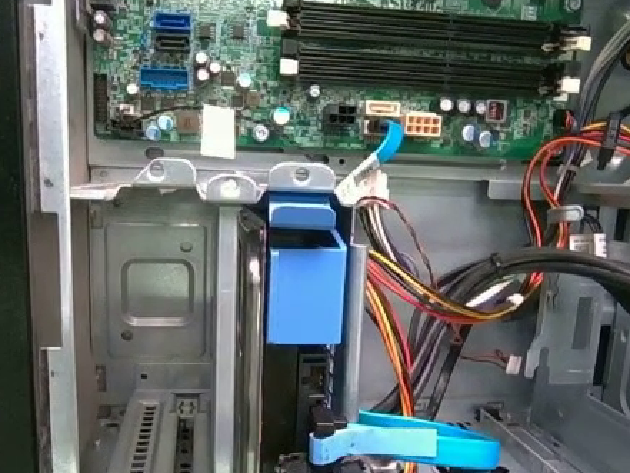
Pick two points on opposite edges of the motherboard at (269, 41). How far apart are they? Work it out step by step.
Real size: about 23.4 cm
Edges: (93, 39), (581, 46)
Apparent size = sqrt((581 - 93)^2 + (46 - 39)^2) = 488 px
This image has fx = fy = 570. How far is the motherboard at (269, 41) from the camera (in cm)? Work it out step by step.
Depth = focal length * real size / apparent size = 570 * 23.4 / 488 = 27.3 cm
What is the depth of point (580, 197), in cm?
28.8
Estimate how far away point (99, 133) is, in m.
0.272
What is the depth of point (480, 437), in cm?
16.8
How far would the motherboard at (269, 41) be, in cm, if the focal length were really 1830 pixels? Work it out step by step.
Depth = focal length * real size / apparent size = 1830 * 23.4 / 488 = 87.8 cm
